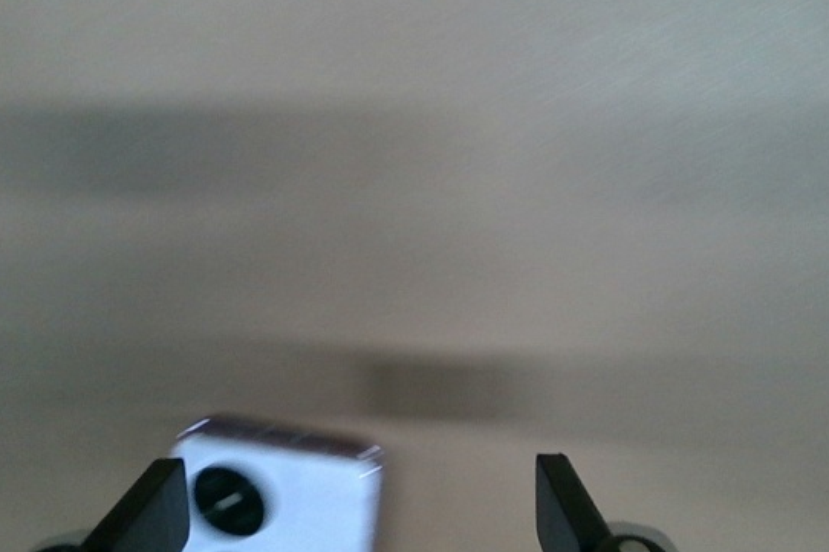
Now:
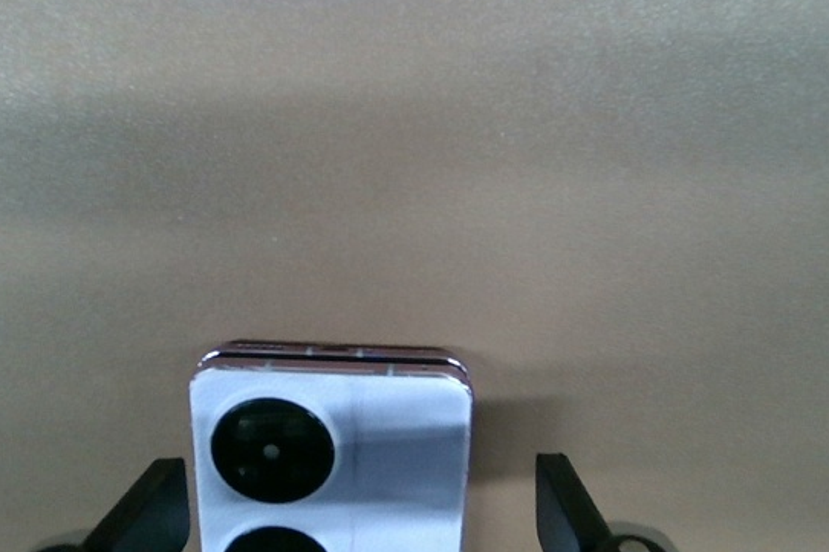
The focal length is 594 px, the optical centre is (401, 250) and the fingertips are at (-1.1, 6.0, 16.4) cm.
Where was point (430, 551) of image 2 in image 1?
out of view
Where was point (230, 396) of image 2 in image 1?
[207, 455]
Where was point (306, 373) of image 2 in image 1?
[261, 448]
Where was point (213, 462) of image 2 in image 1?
[194, 497]
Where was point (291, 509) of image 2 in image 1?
[239, 541]
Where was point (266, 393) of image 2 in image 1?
[232, 459]
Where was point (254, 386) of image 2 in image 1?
[225, 452]
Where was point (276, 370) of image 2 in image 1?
[240, 443]
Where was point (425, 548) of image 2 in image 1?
out of view
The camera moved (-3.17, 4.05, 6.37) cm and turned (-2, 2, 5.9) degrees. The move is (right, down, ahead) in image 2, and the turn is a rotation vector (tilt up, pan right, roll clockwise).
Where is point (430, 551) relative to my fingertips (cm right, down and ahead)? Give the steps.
Match in image 1: out of view, so can't triangulate
Depth by eye ~ 16.2 cm
Right of the camera = (x - centre x) * depth / focal length = (430 - 401) * 16.2 / 594 = 0.8 cm
Down from the camera = (y - centre y) * depth / focal length = (551 - 250) * 16.2 / 594 = 8.2 cm
From the fingertips = (right, down, depth) - fingertips = (0.8, 8.2, 16.2) - (-1.1, 6.0, 16.4) = (1.9, 2.2, -0.2) cm
Between the fingers? no
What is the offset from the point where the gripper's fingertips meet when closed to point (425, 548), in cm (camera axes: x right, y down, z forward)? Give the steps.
Match in image 1: out of view, so can't triangulate
Depth by eye ~ 16.1 cm
Right of the camera = (x - centre x) * depth / focal length = (425 - 401) * 16.1 / 594 = 0.7 cm
Down from the camera = (y - centre y) * depth / focal length = (548 - 250) * 16.1 / 594 = 8.1 cm
From the fingertips = (right, down, depth) - fingertips = (0.7, 8.1, 16.1) - (-1.1, 6.0, 16.4) = (1.8, 2.1, -0.3) cm
Between the fingers? no
